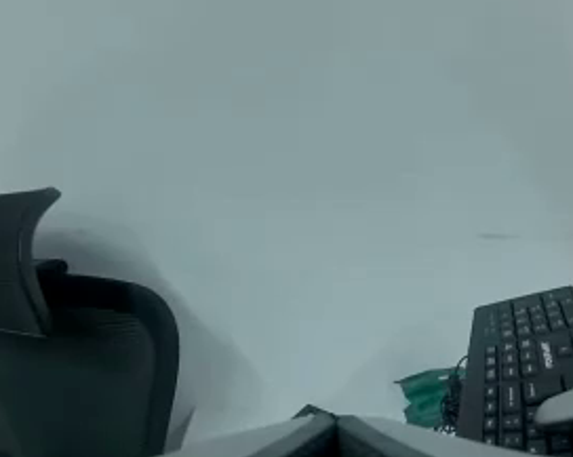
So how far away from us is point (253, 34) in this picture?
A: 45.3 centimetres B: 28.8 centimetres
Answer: A
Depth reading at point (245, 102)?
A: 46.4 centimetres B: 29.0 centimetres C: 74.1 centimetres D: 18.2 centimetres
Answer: A
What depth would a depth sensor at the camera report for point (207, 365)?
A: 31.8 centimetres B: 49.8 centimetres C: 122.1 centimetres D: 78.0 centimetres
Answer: B
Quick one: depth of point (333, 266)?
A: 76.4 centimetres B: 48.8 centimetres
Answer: B
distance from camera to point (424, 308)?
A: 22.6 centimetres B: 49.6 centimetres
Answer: B
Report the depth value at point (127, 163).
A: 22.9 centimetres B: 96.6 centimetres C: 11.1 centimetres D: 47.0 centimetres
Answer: D
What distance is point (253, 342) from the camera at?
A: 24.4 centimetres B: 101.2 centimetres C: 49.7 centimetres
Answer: C
